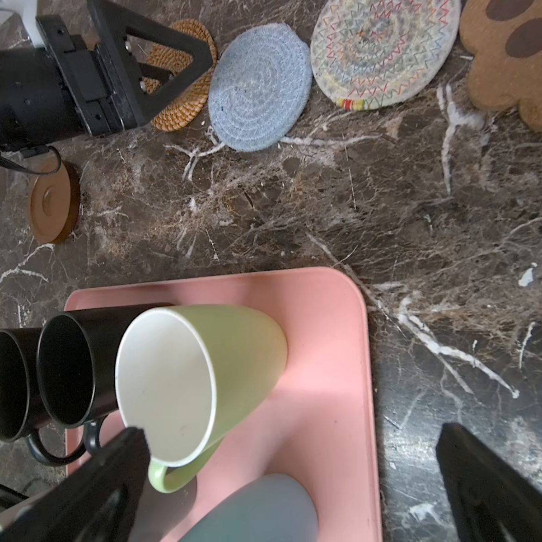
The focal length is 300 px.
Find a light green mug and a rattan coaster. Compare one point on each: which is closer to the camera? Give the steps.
Light green mug: pixel (207, 341), depth ≈ 16.2 cm
Rattan coaster: pixel (174, 119), depth ≈ 31.7 cm
Compare the depths: 16.2 < 31.7
Closer: light green mug
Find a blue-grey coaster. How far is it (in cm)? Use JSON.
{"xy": [262, 80], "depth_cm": 26.8}
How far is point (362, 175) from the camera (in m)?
0.231
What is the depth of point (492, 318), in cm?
19.2
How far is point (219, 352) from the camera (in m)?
0.166
